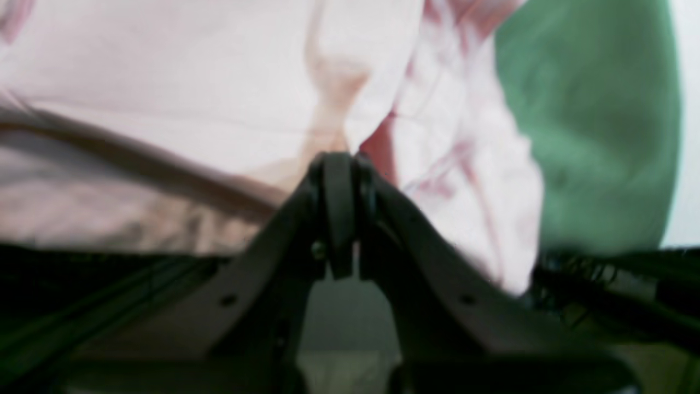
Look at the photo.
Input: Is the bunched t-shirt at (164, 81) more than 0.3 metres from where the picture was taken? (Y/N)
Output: N.
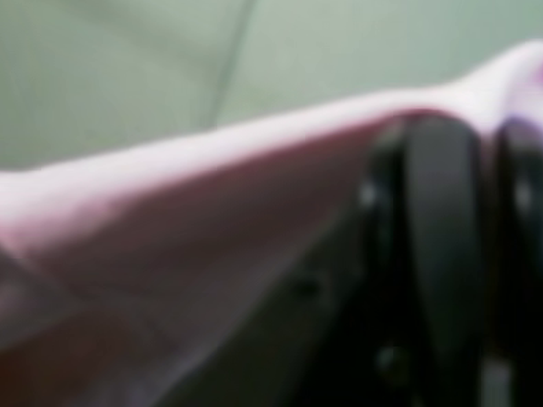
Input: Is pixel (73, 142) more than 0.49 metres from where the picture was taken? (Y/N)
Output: N.
